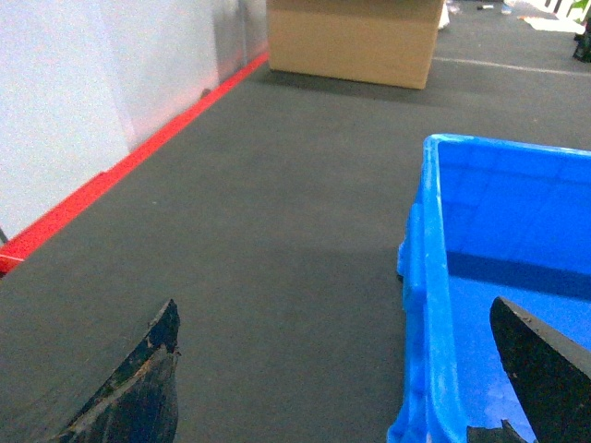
Input: Depth of the blue crate at 500,223 from the viewer? I need it in millimetres. A rough figure will do.
Output: 452 millimetres
Input: Which way is the blue crate at 500,223 from the fingertips, left or right, and how far? I need it in millimetres. A rough figure will do.
Output: 230 millimetres to the right
